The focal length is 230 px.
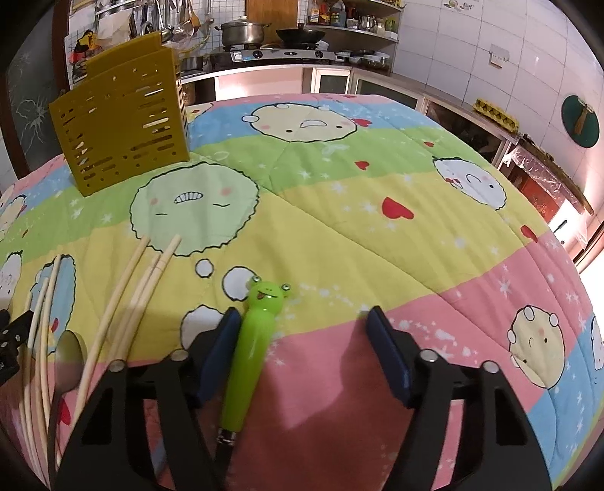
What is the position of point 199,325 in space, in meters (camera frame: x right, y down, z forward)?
(-0.056, 0.041, 0.111)

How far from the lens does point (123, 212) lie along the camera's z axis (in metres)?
0.16

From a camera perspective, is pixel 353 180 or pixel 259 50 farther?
pixel 259 50

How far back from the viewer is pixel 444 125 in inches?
42.65

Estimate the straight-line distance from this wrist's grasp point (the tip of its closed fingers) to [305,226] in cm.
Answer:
6.0

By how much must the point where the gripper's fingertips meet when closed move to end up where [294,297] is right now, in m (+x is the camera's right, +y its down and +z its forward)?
(-0.006, -0.010, -0.004)

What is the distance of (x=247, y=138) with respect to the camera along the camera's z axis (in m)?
0.24

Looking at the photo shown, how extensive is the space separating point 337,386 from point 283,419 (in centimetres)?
3.0

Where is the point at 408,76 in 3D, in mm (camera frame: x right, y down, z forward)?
(852, -1383, 1352)

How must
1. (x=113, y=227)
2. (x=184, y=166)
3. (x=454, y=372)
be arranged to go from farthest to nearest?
(x=184, y=166)
(x=113, y=227)
(x=454, y=372)

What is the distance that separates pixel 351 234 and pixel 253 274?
0.07m

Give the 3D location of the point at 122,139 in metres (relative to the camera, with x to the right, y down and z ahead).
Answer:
(-0.188, -0.113, 0.166)

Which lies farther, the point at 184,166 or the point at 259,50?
the point at 259,50

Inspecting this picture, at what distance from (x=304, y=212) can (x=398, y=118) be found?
0.28 metres

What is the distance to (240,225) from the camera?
6.21 inches

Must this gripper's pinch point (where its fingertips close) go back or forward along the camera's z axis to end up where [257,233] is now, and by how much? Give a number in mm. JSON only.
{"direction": "forward", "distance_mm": 25}

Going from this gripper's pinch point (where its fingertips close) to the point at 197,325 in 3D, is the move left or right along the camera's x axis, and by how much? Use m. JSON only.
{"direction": "left", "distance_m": 0.058}

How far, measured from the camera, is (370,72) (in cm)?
109.0

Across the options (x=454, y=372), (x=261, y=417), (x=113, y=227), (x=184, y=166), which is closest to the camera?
(x=454, y=372)

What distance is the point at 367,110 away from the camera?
0.33 m

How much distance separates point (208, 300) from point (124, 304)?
0.192 feet

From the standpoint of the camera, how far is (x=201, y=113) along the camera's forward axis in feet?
0.98

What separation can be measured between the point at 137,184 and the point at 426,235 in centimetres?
26.6

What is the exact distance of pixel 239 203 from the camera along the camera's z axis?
171 mm

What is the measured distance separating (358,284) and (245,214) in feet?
0.30

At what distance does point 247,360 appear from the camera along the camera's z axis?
0.311ft
